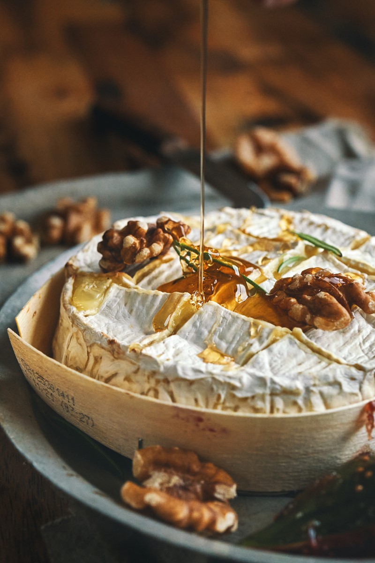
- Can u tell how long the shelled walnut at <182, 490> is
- about 3.1cm
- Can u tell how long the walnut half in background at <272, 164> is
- about 4.1cm
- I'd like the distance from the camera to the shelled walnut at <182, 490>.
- about 26.2cm
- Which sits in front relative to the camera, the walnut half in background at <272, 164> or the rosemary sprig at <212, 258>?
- the rosemary sprig
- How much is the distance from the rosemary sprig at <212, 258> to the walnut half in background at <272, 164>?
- about 16.5cm
